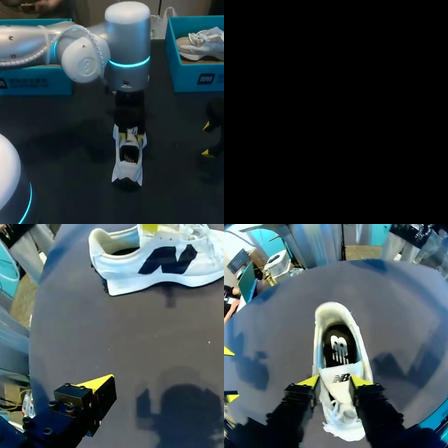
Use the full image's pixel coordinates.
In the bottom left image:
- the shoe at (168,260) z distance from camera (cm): 20.6
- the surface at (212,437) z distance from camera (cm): 16.1
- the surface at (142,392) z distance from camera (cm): 22.7
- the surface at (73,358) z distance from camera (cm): 29.8
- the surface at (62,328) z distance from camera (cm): 33.3
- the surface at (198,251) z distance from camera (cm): 19.0
